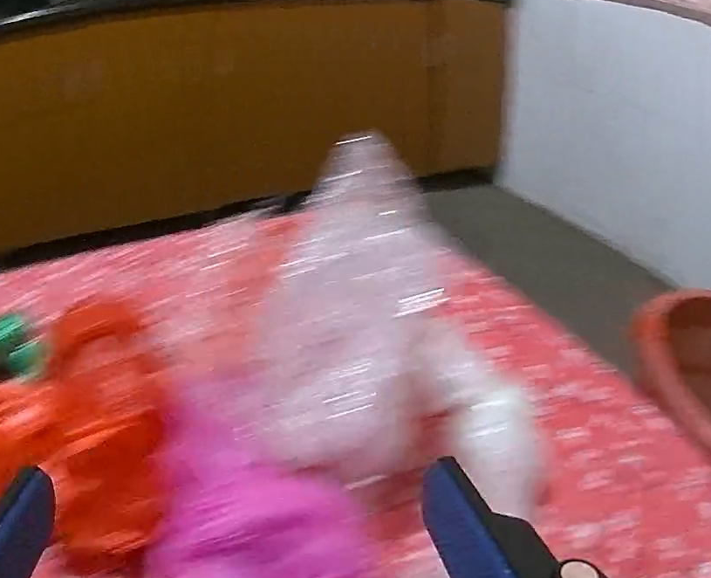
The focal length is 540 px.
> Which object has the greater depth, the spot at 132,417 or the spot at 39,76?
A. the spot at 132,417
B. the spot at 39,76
B
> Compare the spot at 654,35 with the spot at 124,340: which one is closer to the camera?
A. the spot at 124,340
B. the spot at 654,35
A
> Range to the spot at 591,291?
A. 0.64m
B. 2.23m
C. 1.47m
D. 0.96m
C
